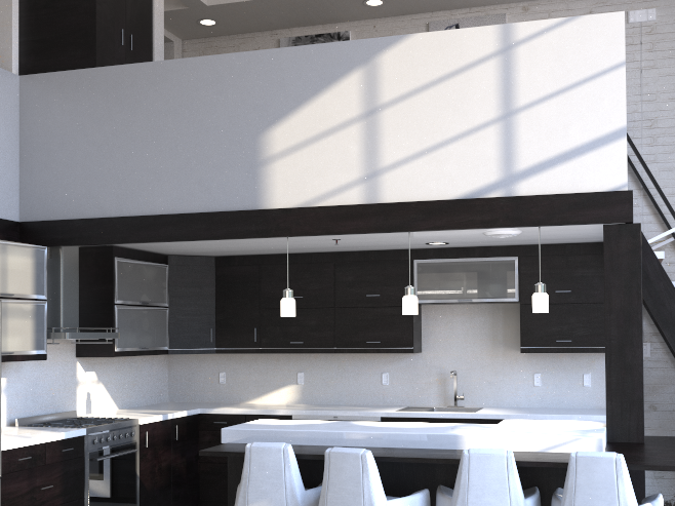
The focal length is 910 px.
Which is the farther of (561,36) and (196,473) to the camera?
(196,473)

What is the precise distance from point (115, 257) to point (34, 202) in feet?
2.88

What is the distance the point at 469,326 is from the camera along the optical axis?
26.5 ft

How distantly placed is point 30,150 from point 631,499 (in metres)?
4.90

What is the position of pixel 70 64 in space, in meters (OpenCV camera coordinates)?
(-1.98, -1.39, 6.88)

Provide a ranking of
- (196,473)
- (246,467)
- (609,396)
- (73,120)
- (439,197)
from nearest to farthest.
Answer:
(246,467)
(609,396)
(439,197)
(73,120)
(196,473)

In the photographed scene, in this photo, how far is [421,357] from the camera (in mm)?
8199

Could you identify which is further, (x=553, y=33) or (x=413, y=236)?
(x=413, y=236)

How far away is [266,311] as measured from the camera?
8.33 metres

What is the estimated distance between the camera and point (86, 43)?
6852 millimetres

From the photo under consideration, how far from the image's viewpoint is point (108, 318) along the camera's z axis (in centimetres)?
741

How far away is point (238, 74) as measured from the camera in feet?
21.0

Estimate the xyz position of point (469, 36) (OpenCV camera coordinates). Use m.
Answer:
(0.85, -1.38, 5.93)

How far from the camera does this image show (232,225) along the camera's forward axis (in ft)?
20.6

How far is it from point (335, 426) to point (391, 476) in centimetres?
56

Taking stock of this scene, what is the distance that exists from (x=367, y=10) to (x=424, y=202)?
3524 mm

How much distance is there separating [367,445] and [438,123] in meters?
2.12

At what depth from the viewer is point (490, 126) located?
5834 mm

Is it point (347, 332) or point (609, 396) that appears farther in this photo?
point (347, 332)

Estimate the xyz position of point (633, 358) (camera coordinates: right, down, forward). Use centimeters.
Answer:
(179, 64, 544)

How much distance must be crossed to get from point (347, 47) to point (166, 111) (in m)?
1.38

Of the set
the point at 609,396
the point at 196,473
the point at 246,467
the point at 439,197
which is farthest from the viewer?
the point at 196,473

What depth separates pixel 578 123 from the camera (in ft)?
18.6
